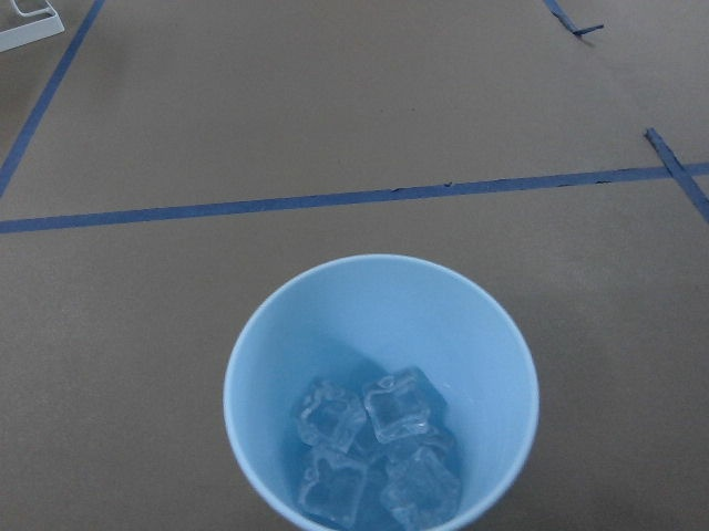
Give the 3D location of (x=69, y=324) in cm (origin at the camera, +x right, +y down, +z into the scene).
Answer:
(-13.6, 2.7, 24.5)

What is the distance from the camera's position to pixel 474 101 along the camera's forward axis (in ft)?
1.152

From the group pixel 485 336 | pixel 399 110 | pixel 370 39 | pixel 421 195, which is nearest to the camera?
pixel 485 336

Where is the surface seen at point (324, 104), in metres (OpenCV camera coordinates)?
(-0.021, -0.113, 0.354)

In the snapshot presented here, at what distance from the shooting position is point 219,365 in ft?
0.750

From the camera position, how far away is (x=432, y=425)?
0.180 meters

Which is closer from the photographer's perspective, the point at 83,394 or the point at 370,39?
the point at 83,394

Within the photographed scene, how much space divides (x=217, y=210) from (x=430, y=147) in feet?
0.443

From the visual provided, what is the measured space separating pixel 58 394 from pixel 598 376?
23.2 centimetres

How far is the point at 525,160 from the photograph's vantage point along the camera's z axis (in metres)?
0.310

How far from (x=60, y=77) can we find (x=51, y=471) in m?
0.309

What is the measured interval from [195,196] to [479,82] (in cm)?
21.3

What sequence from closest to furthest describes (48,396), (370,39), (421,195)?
(48,396), (421,195), (370,39)

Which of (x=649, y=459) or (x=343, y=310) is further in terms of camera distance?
(x=649, y=459)

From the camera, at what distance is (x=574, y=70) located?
14.68 inches

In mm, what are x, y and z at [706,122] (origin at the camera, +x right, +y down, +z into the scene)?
(226, -94, 329)

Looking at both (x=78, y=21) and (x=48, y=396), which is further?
(x=78, y=21)

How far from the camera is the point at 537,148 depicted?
31.7cm

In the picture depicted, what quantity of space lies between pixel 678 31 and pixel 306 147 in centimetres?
31.9

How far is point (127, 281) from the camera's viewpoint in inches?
10.24

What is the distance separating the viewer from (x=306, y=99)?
1.178 feet

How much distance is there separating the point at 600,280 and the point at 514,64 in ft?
0.664

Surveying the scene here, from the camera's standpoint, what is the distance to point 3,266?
269mm
